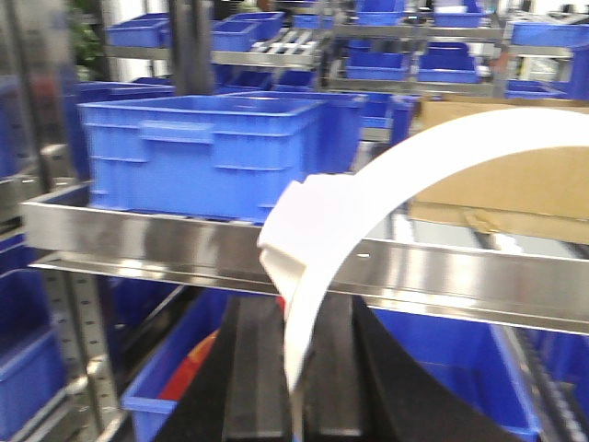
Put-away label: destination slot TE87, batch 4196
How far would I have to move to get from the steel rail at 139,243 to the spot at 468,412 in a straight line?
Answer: 643 mm
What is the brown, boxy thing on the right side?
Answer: It looks like a cardboard box.
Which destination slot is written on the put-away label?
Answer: Slot TE87
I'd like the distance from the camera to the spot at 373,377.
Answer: 76 mm
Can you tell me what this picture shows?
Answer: A curved white object and dark gripper parts are in front of metal conveyor-like racks holding many blue plastic bins and a cardboard box.
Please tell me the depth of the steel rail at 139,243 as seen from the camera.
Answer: 661 mm
